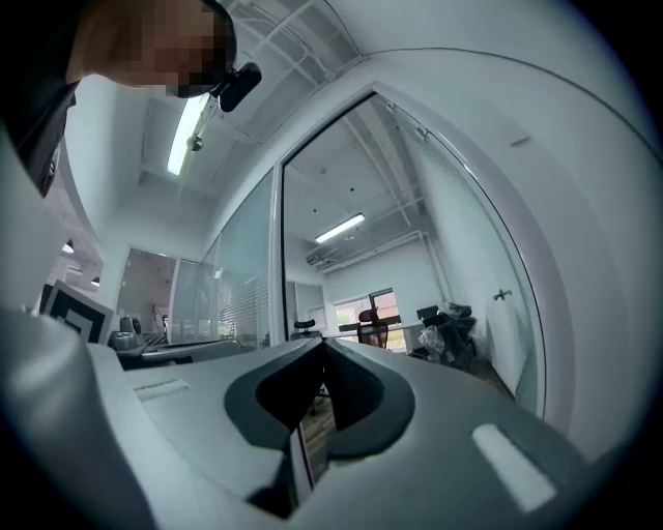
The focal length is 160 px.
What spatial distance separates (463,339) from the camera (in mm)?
1596

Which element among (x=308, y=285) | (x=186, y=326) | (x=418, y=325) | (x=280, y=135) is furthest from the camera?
(x=308, y=285)

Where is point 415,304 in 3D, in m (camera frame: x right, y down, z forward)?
(2.250, 1.087, 3.663)

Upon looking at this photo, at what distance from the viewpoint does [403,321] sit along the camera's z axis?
3757 millimetres

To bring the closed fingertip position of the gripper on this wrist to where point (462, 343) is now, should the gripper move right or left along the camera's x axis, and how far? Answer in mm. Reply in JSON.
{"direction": "right", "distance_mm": 1783}

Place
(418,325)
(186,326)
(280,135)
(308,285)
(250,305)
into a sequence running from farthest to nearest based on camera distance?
1. (308,285)
2. (418,325)
3. (186,326)
4. (280,135)
5. (250,305)

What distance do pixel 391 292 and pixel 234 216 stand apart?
4166mm

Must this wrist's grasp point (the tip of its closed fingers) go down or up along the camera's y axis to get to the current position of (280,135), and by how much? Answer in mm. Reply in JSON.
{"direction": "up", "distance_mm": 1420}

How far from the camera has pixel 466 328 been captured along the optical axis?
158.2 centimetres

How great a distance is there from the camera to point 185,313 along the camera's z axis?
2.143 metres

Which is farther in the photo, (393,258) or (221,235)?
(393,258)

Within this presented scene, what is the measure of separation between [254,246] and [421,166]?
2483 millimetres

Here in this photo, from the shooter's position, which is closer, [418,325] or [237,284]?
[237,284]

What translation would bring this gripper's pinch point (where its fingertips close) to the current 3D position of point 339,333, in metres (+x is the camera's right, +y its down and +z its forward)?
(0.357, 2.256, 4.710)

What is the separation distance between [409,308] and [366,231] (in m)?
2.624

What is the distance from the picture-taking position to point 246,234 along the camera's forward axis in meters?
1.214

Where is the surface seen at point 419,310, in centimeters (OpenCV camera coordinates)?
(221.5, 116.0, 344.4)

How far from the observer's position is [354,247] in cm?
497.3

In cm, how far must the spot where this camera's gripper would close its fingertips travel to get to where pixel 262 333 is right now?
82.6

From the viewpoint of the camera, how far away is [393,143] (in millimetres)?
2119

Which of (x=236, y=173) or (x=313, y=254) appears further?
(x=313, y=254)

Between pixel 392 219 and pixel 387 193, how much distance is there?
3.592 ft

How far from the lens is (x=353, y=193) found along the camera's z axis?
11.025 ft

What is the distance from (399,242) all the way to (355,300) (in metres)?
2.260

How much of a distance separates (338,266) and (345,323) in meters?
1.937

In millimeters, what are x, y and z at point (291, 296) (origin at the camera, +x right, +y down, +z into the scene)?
(-1022, 942, 4237)

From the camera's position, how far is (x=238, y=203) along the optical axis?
62.80 inches
